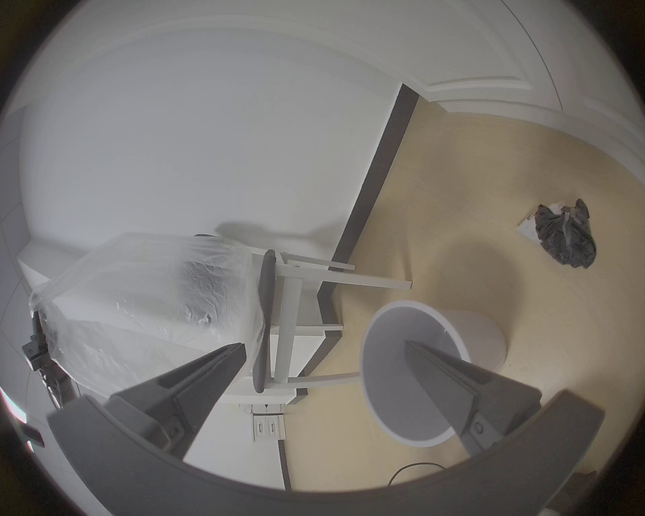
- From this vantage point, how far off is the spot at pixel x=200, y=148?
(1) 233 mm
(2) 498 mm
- (2)
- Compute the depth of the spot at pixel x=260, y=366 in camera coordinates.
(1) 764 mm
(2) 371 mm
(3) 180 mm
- (2)
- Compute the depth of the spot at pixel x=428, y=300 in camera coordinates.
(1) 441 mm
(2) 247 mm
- (1)
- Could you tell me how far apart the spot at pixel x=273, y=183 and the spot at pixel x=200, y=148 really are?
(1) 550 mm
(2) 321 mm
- (2)
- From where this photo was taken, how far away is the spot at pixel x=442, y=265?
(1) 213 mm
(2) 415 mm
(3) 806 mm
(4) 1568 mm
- (2)
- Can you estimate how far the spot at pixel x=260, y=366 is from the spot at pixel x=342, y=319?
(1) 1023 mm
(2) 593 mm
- (2)
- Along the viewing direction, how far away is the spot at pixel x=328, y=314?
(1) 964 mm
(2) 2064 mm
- (1)
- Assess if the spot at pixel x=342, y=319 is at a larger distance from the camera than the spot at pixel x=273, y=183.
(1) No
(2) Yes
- (2)
